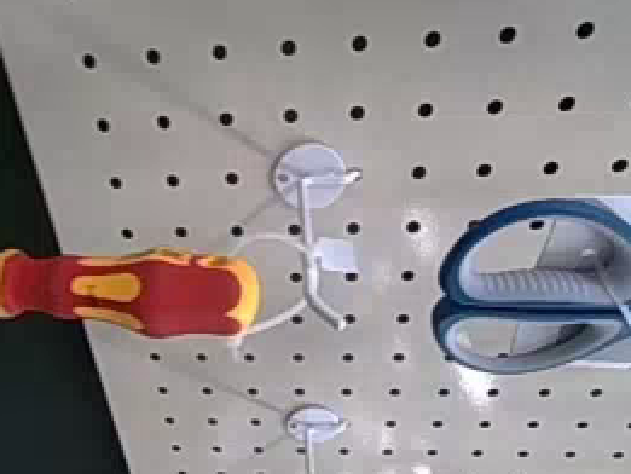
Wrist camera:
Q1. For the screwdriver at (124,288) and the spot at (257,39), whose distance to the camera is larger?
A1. the spot at (257,39)

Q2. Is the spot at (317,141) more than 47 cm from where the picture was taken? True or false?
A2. false

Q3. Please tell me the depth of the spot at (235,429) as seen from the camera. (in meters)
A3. 0.341 m

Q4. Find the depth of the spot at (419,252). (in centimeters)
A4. 27.3 cm

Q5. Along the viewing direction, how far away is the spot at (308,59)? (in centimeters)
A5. 22.3 cm

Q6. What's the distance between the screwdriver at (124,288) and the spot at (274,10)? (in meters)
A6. 0.126 m

